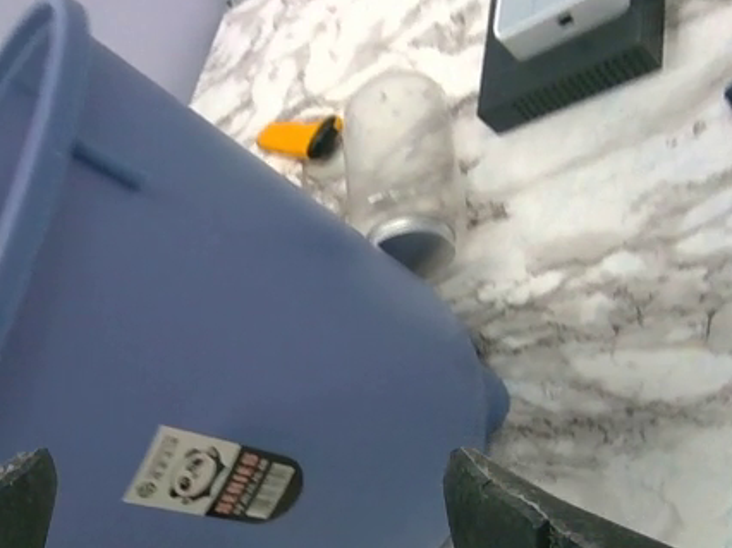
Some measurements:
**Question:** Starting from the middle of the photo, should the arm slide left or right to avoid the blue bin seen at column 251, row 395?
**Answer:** Right

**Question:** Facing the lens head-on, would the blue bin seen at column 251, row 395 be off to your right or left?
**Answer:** Right

